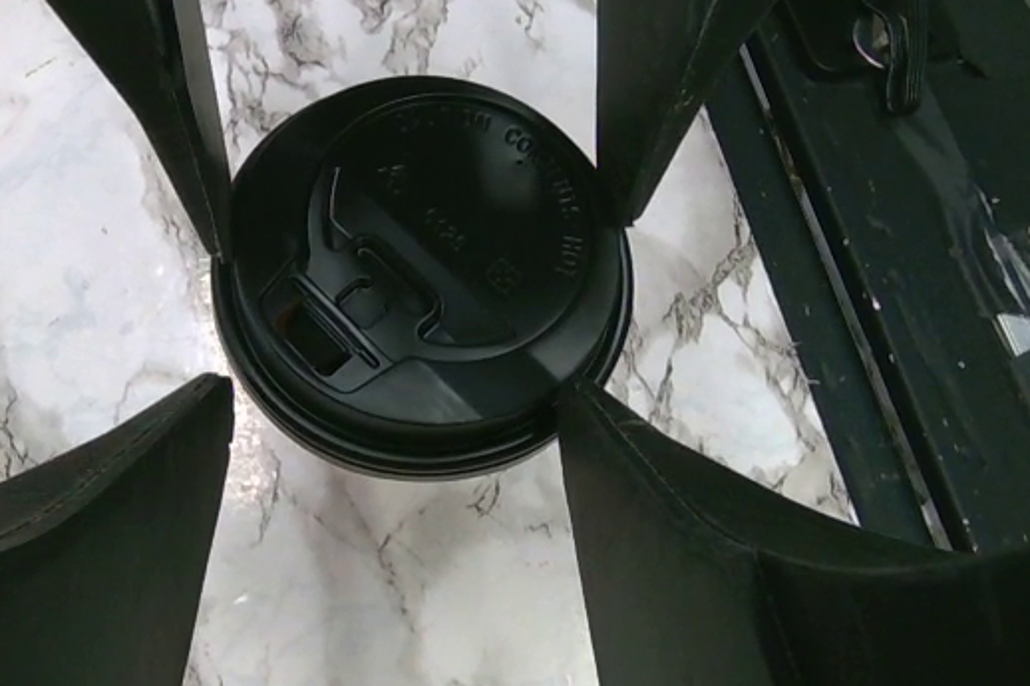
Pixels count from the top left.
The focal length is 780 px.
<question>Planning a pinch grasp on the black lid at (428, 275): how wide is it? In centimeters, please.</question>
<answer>8.4</answer>
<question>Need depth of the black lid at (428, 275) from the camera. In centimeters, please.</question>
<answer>15.3</answer>
